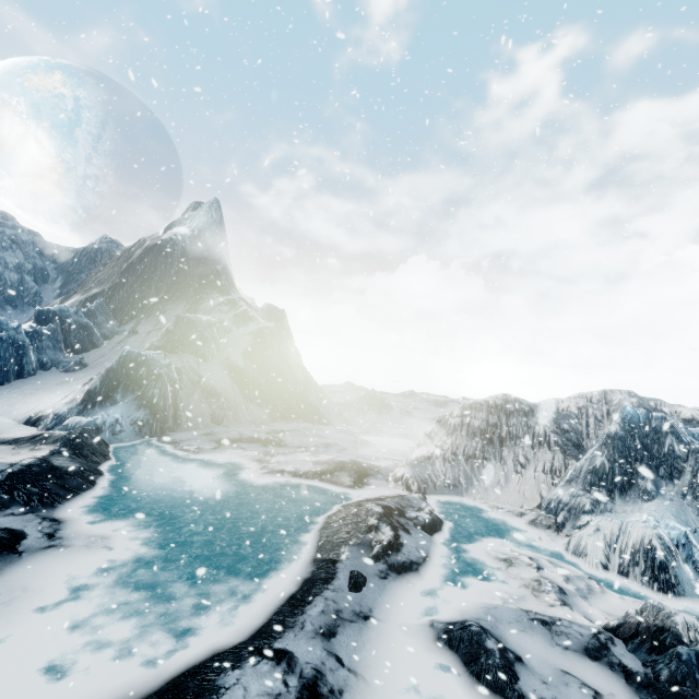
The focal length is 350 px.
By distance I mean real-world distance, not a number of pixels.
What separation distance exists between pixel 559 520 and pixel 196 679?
13810mm

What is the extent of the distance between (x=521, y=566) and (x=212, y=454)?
1696cm

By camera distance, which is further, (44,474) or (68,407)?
(68,407)

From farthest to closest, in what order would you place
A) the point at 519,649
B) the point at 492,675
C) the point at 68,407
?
the point at 68,407 > the point at 519,649 > the point at 492,675

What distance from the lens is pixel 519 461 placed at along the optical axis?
1856 centimetres

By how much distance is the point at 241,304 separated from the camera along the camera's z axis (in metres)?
46.3

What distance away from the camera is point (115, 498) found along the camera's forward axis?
13.8m

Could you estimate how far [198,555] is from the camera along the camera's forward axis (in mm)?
10289

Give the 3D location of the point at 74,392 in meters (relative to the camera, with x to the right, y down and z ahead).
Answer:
(-20.77, 3.26, 26.42)

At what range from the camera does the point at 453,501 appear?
1666cm

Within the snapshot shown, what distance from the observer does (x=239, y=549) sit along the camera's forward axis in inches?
425

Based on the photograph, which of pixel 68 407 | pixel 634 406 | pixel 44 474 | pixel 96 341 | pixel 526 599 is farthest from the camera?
pixel 96 341

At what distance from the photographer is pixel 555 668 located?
680cm

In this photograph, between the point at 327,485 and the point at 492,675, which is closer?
the point at 492,675

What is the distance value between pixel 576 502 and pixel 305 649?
13.1m

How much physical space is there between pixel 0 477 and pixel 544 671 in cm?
1659

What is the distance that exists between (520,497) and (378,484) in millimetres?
6848

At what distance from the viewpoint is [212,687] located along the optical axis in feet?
17.6

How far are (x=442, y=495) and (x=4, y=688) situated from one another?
50.4ft

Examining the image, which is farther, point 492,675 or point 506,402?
point 506,402

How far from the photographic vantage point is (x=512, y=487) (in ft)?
57.6

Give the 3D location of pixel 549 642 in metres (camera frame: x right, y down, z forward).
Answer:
(4.30, 6.30, 7.50)

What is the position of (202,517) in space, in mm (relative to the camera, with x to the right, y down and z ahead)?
(-5425, 6191, 12906)
